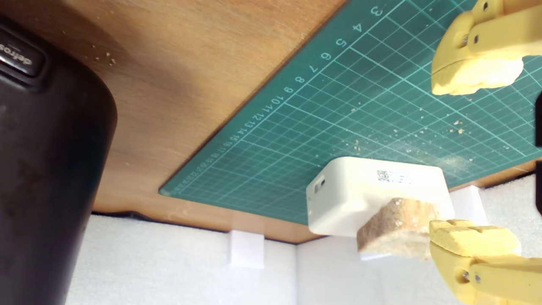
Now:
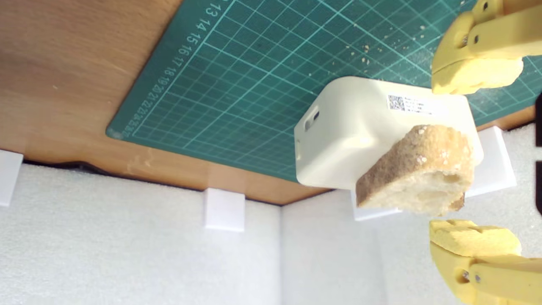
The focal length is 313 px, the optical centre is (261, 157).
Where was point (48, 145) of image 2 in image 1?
[109, 200]
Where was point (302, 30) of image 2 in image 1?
[310, 132]
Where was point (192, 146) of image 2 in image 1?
[224, 200]
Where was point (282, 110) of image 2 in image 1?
[296, 176]
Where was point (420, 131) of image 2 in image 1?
[396, 202]
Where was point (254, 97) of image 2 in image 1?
[275, 168]
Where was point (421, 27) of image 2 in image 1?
[394, 130]
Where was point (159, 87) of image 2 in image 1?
[205, 163]
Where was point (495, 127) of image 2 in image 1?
[472, 186]
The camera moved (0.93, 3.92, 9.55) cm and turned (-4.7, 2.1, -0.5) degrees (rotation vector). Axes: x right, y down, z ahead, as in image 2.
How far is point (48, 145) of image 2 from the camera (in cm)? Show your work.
Same point in image 1: (109, 200)
Lens distortion: small
Without the rotation = (109, 200) rotated by (4.7, -2.1, 0.5) degrees = (96, 173)
Disparity in x = 96 - 48 = 48 px
Pixels from centre = 96 - 261 = -165 px
Depth = (focal length * move right - pixels from centre * move ahead) / disparity = (313 * 0.93 - (-165) * 9.55) / 48 = (291.09 - (-1575.75)) / 48 = 1866.84 / 48 = 38.9 cm
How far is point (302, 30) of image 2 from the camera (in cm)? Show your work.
Same point in image 1: (310, 132)
Lens distortion: small
Without the rotation = (310, 132) rotated by (4.7, -2.1, 0.5) degrees = (299, 107)
Disparity in y = 107 - 30 = 77 px
Pixels from centre = 107 - 157 = -50 px
Depth = (focal length * move down - pixels from centre * move ahead) / disparity = (313 * 3.92 - (-50) * 9.55) / 77 = (1226.96 - (-477.5)) / 77 = 1704.46 / 77 = 22.1 cm
